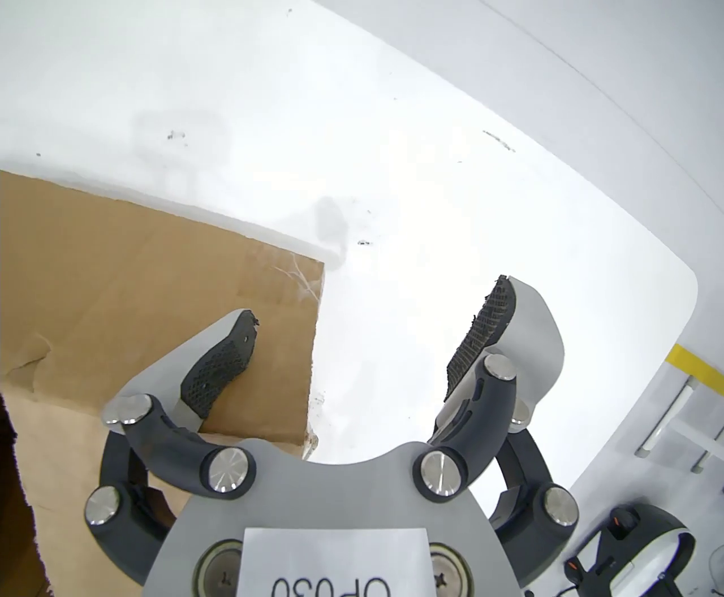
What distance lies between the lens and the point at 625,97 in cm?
81.6
